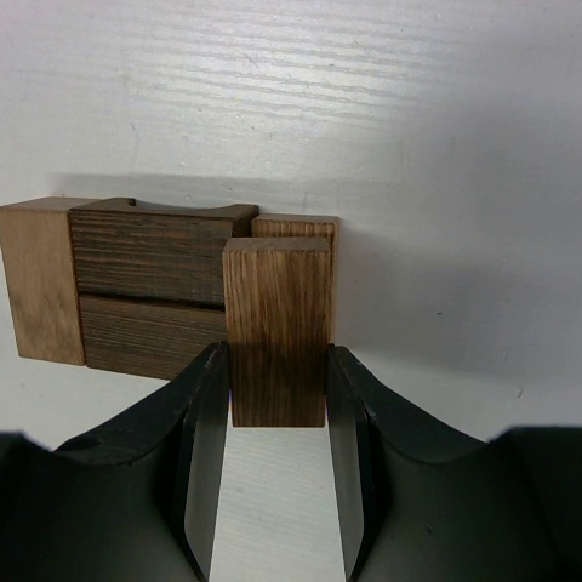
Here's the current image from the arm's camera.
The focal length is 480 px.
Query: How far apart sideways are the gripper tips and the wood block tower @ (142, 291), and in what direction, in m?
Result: Left 0.046 metres.
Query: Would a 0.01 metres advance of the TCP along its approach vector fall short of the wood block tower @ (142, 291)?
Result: Yes.
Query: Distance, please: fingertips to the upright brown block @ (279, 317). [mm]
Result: 16 millimetres.
